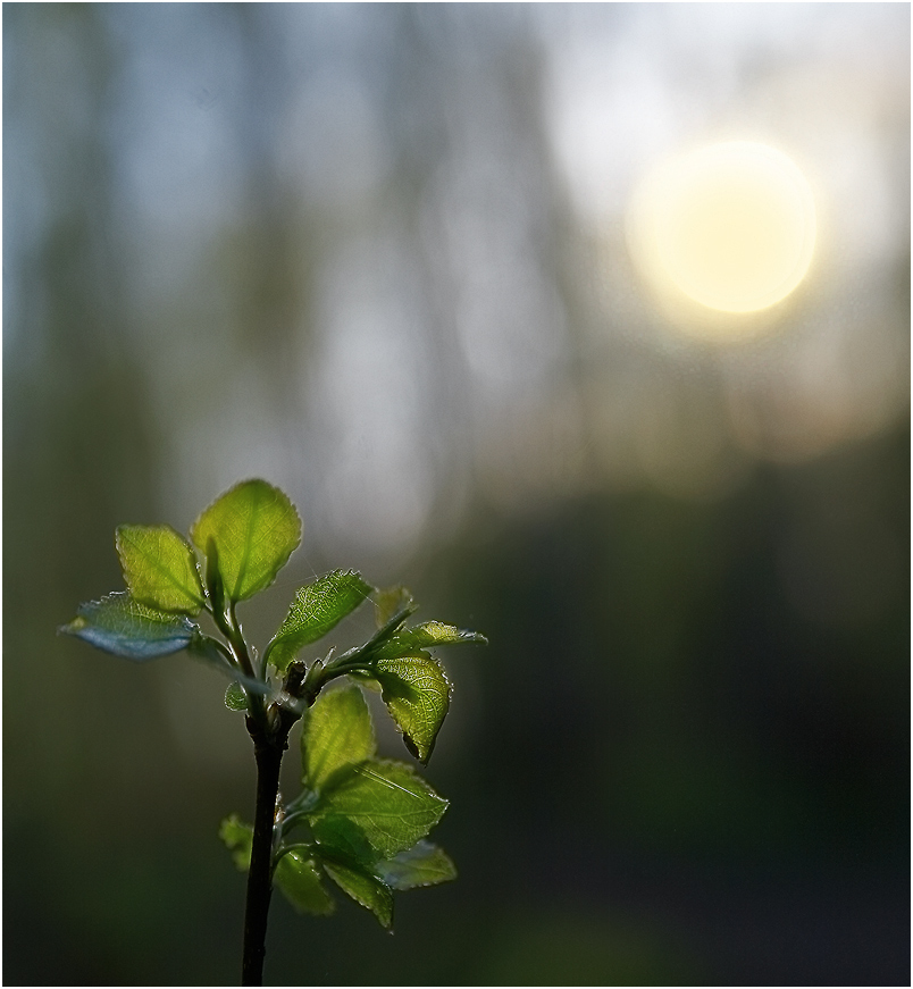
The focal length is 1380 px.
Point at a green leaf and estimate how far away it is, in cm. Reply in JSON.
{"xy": [131, 628], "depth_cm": 23.6}
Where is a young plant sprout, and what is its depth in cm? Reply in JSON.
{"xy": [282, 688], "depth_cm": 24.4}
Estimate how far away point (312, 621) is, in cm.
25.1
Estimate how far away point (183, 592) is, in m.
0.249
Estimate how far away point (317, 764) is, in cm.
27.4
